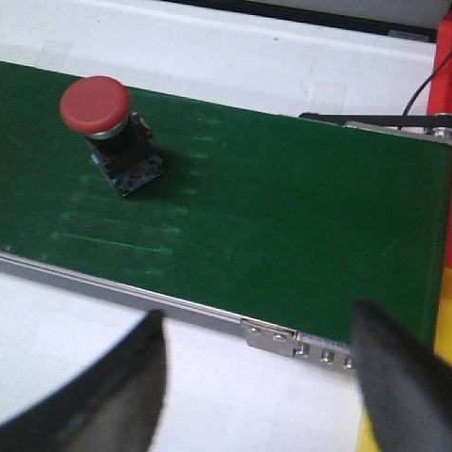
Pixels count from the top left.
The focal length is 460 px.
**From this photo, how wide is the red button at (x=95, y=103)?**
The true width of the red button at (x=95, y=103) is 3.6 centimeters.

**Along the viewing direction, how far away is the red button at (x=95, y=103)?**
From where the picture was taken, the red button at (x=95, y=103) is about 25.0 centimeters away.

